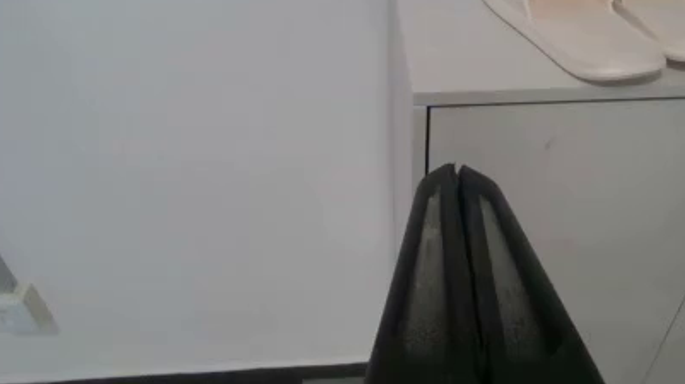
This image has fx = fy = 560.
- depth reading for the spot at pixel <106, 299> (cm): 95.6
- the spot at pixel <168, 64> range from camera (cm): 70.6
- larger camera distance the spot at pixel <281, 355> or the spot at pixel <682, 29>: spot at pixel <281, 355>
